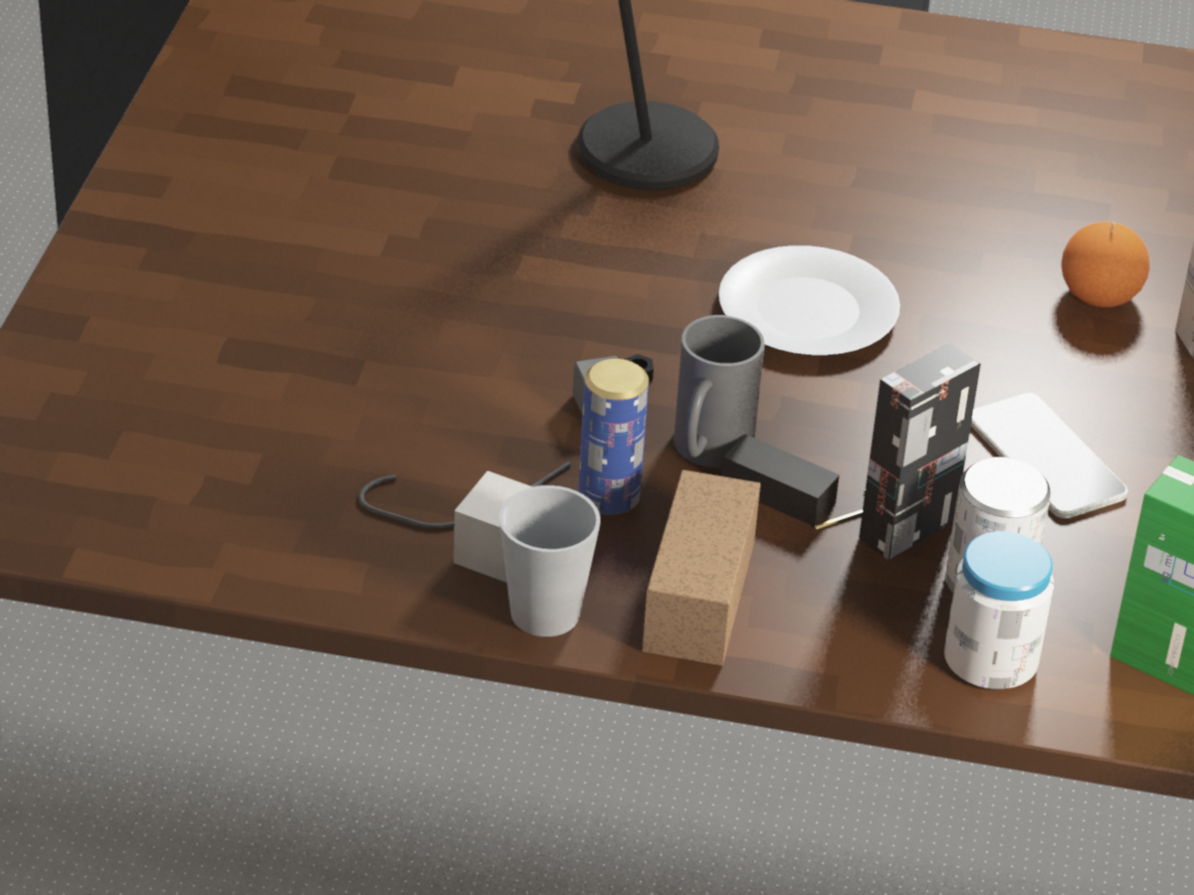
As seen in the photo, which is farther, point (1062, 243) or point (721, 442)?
point (1062, 243)

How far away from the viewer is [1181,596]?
93.93 inches

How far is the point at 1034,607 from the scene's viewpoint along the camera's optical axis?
7.783 feet

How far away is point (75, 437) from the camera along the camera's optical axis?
8.596 feet

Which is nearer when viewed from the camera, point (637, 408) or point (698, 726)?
point (637, 408)

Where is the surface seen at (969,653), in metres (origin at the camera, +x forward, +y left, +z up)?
(2.409, -0.297, -0.165)

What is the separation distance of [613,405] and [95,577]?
1.473 ft

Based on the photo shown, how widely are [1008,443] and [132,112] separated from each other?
3.133 feet

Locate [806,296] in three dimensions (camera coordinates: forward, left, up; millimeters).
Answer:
(2819, -195, 141)

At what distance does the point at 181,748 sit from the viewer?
359.4 centimetres

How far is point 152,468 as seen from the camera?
2.592 meters

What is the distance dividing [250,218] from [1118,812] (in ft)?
4.423

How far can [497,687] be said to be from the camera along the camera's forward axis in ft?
12.132

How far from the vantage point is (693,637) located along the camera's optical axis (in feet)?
7.949

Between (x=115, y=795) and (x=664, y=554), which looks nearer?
(x=664, y=554)

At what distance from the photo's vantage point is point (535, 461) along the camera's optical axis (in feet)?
8.604

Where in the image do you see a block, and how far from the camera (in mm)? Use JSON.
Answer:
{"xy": [783, 479], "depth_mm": 2569}

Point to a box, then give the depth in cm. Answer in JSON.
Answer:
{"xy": [700, 568], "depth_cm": 242.3}

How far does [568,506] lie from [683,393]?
0.207 m
